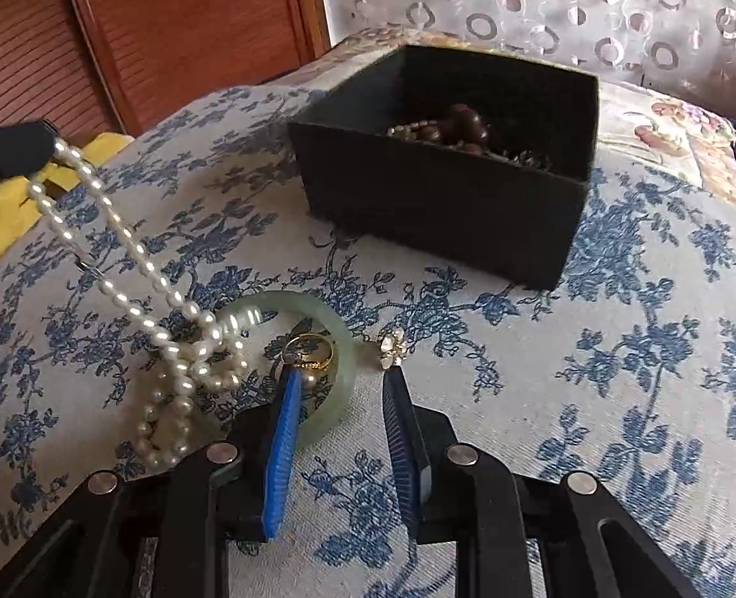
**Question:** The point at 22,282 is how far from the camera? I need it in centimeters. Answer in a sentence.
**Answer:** The point at 22,282 is at a depth of 20.4 centimeters.

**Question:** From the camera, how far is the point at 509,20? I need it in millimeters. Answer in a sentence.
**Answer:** The point at 509,20 appears at a camera distance of 1478 millimeters.

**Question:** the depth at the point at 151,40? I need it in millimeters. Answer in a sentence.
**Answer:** The camera sees the point at 151,40 at a depth of 679 millimeters.

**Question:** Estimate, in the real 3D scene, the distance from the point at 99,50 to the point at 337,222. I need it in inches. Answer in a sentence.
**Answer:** Between the point at 99,50 and the point at 337,222, the distance is 32.4 inches.

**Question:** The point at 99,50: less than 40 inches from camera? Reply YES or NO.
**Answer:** YES.

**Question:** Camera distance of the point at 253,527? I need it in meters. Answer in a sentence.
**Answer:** In this image, the depth of the point at 253,527 is roughly 0.061 meters.

